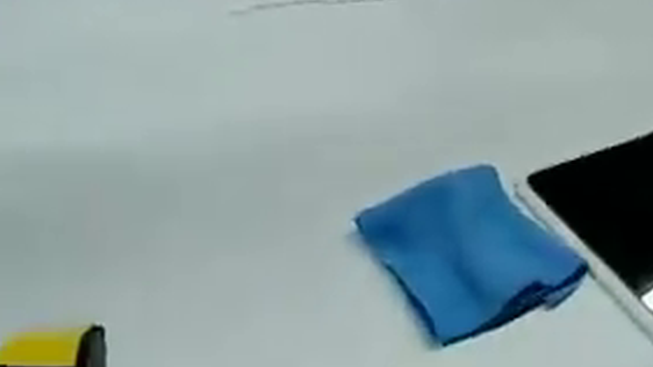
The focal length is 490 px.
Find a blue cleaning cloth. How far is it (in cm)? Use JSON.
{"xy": [477, 263], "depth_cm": 25.8}
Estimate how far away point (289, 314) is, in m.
0.245
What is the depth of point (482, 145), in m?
0.383
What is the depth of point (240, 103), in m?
0.406
